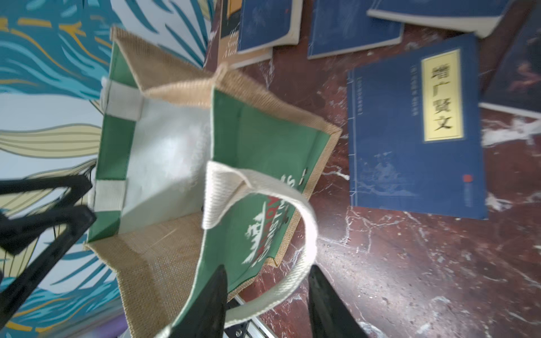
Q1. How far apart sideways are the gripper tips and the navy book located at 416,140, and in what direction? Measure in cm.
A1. 18.0 cm to the right or so.

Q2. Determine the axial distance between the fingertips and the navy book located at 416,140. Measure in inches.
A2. 6.2 in or so.

